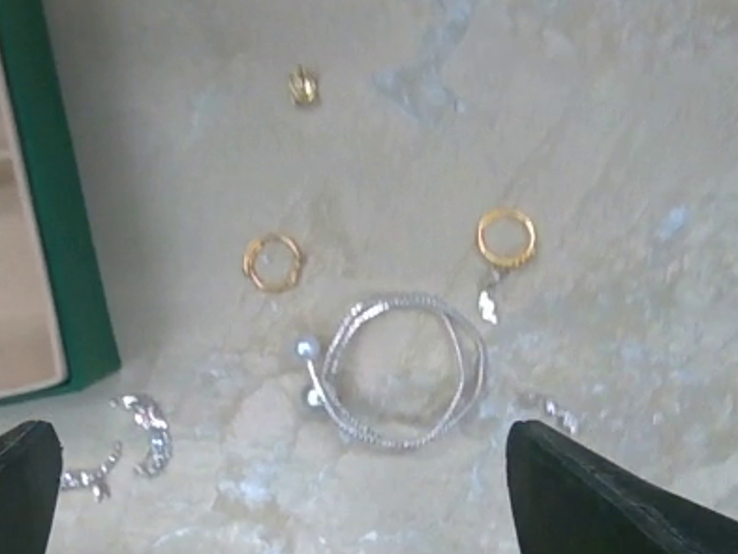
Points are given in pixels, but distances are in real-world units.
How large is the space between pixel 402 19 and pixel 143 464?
20.0 centimetres

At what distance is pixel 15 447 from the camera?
120 mm

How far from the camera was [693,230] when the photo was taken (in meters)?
0.333

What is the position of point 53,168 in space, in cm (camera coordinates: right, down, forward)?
(-11.2, -3.9, 28.5)

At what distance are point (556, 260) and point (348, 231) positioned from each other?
0.082 metres

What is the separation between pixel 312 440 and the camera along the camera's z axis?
321mm

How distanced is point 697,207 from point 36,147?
0.812 feet

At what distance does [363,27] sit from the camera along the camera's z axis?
12.69 inches

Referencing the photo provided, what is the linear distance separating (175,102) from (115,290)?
7.6 cm

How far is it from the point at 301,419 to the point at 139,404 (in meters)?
0.065

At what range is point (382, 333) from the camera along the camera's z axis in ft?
1.059

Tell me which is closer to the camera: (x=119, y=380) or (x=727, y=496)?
(x=119, y=380)

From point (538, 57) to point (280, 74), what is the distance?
0.099m

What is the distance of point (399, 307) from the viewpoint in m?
0.323

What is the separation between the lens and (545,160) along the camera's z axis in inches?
12.92

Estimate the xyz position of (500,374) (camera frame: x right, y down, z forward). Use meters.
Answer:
(0.051, 0.039, 0.327)

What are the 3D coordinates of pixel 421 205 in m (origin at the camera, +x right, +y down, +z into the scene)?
(0.019, -0.027, 0.324)

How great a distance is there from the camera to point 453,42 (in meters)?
0.325

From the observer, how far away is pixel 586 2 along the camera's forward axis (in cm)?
33.0
